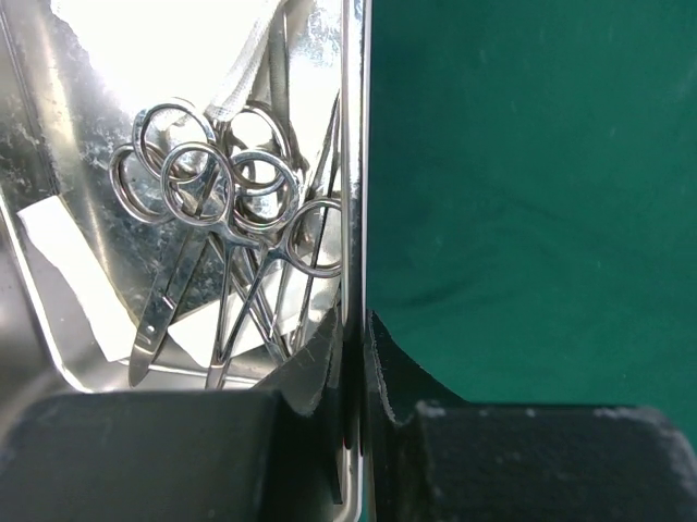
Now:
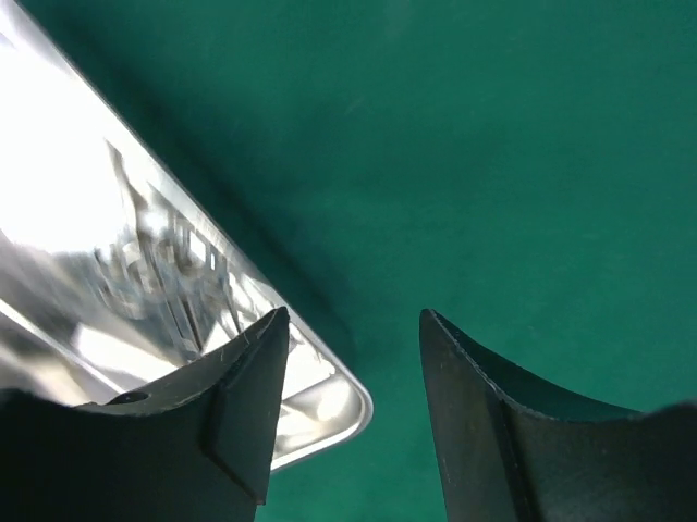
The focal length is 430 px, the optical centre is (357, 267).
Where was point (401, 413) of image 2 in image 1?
hidden
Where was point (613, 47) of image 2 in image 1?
out of view
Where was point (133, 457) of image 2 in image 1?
on the gripper
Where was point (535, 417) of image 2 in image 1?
on the gripper
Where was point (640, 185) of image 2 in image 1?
out of view
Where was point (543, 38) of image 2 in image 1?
out of view
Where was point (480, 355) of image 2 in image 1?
on the gripper
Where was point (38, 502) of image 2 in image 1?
on the gripper
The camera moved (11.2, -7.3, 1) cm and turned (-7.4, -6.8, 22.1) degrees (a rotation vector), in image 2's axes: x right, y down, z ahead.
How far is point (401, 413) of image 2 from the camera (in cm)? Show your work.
In image 1: hidden, so can't triangulate
Depth ~ 27.9 cm
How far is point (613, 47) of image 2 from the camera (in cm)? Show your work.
In image 1: out of view, so can't triangulate
Depth ~ 16.5 cm
